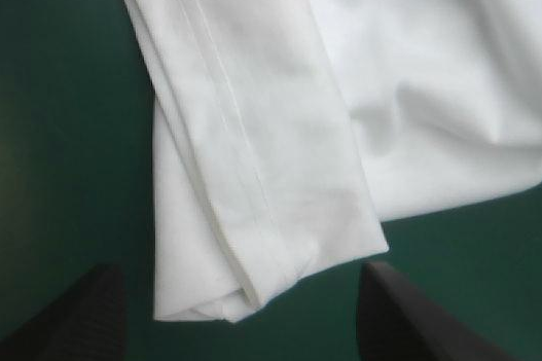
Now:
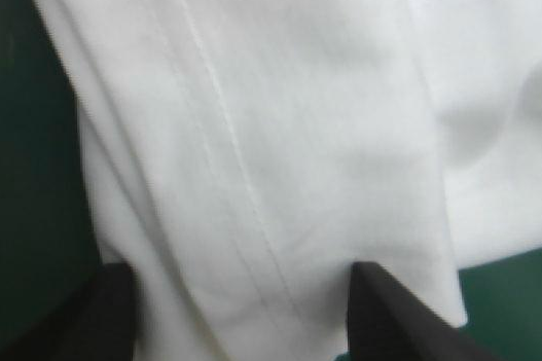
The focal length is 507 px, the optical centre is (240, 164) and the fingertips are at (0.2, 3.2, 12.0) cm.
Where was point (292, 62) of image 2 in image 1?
[268, 74]
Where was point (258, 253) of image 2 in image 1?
[251, 180]
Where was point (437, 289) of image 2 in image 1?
[363, 218]
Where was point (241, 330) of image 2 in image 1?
[240, 232]
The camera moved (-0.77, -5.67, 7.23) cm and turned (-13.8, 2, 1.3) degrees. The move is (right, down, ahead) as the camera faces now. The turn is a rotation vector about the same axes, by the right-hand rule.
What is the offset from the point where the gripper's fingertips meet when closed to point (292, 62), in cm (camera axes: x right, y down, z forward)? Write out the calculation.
Same point in image 1: (268, 74)
Lens distortion: small
With the camera's turn undone = (268, 74) rotated by (13.8, -2, -1.3) degrees = (248, -61)
Disparity in y = -61 - 62 = -123 px
Pixels from centre = -61 - 164 = -225 px
Depth = (focal length · move down - pixels from centre · move ahead) / disparity = (507 · (-5.67) - (-225) · 7.23) / (-123) = (-2874.69 - (-1626.75)) / (-123) = -1247.94 / (-123) = 10.1 cm
Right of the camera = (x - centre x) · depth / focal length = (292 - 240) · 10.1 / 507 = 1.0 cm
Down from the camera = (y - centre y) · depth / focal length = (62 - 164) · 10.1 / 507 = -2.0 cm
Offset = (right, down, depth) - fingertips = (1.0, -2.0, 10.1) - (0.2, 3.2, 12.0) = (0.8, -5.2, -1.9) cm
Between the fingers? no
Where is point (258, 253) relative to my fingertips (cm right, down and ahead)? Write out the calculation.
Same point in image 1: (251, 180)
Lens distortion: small
With the camera's turn undone = (251, 180) rotated by (13.8, -2, -1.3) degrees = (232, 56)
Disparity in y = 56 - 253 = -197 px
Pixels from centre = 56 - 164 = -108 px
Depth = (focal length · move down - pixels from centre · move ahead) / disparity = (507 · (-5.67) - (-108) · 7.23) / (-197) = (-2874.69 - (-780.84)) / (-197) = -2093.85 / (-197) = 10.6 cm
Right of the camera = (x - centre x) · depth / focal length = (258 - 240) · 10.6 / 507 = 0.4 cm
Down from the camera = (y - centre y) · depth / focal length = (253 - 164) · 10.6 / 507 = 1.9 cm
Offset = (right, down, depth) - fingertips = (0.4, 1.9, 10.6) - (0.2, 3.2, 12.0) = (0.2, -1.3, -1.4) cm
Between the fingers? maybe
